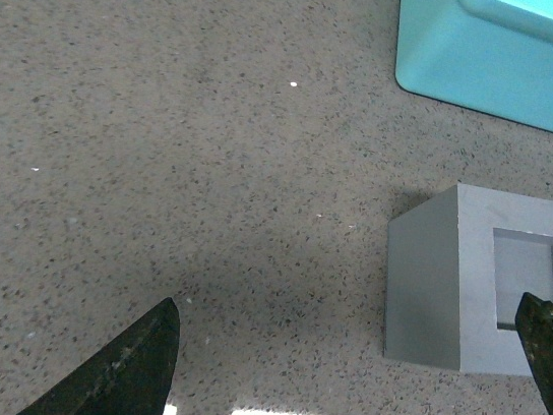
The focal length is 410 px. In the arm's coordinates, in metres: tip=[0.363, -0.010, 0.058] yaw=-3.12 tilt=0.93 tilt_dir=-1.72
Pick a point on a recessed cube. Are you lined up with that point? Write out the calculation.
Recessed cube: pixel (476, 247)
Spot straight below the gripper: (261, 359)
Gap right in the image: about 0.087 m
Gap up in the image: about 0.047 m
Image right, in the arm's axes = (cos(yaw), sin(yaw)) = (cos(-3.12), sin(-3.12)) = (-1.000, -0.022)
Image up, in the arm's axes = (-sin(yaw), cos(yaw)) = (0.022, -1.000)
Move = gap right * image right + gap up * image up = 0.087 * (-1.000, -0.022) + 0.047 * (0.022, -1.000) = (-0.086, -0.049) m
New position = tip + move = (0.363, -0.010) + (-0.086, -0.049) = (0.277, -0.059) m
Length of the move = sqrt((-0.086)^2 + (-0.049)^2) = 0.099 m
Lined up (within 0.02 m)? 0.099 >= 0.02, so no
